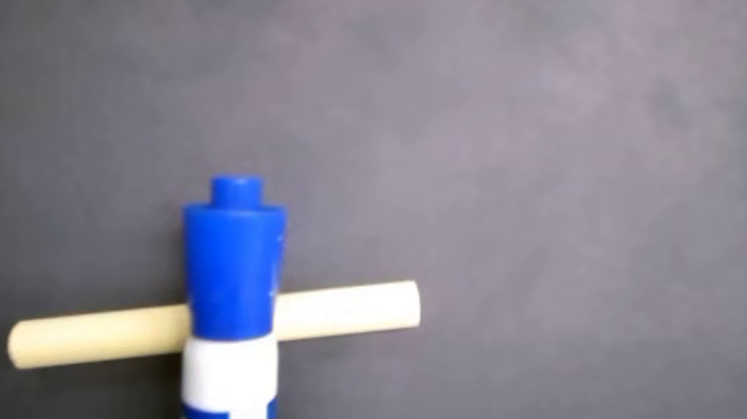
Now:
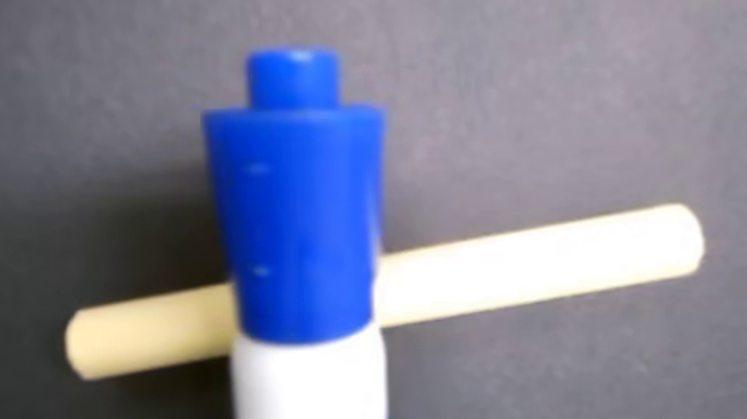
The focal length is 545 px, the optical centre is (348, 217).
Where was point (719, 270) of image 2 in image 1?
[434, 325]
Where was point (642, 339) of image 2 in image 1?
[386, 366]
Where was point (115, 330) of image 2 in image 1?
[40, 328]
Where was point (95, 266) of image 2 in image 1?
[33, 288]
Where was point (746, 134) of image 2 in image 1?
[451, 243]
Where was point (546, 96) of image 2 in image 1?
[333, 209]
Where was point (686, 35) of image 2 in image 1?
[416, 182]
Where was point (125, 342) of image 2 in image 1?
[45, 337]
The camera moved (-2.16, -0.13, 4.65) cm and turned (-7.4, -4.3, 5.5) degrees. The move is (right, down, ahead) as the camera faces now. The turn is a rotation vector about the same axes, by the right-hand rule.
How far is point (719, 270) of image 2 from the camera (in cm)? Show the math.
Same point in image 1: (434, 325)
Lens distortion: small
Corrected for the turn = (434, 325) rotated by (7.4, 4.3, -5.5) degrees = (481, 244)
Parallax in x = 481 - 719 = -238 px
Pixels from centre = 481 - 348 = 133 px
Depth = (focal length * move right - pixels from centre * move ahead) / parallax = (545 * (-2.16) - 133 * 4.65) / (-238) = (-1177.2 - 618.45) / (-238) = -1795.65 / (-238) = 7.5 cm
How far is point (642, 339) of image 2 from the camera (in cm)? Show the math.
Same point in image 1: (386, 366)
Lens distortion: small
Corrected for the turn = (386, 366) rotated by (7.4, 4.3, -5.5) degrees = (436, 287)
Parallax in x = 436 - 642 = -206 px
Pixels from centre = 436 - 348 = 88 px
Depth = (focal length * move right - pixels from centre * move ahead) / parallax = (545 * (-2.16) - 88 * 4.65) / (-206) = (-1177.2 - 409.2) / (-206) = -1586.4 / (-206) = 7.7 cm
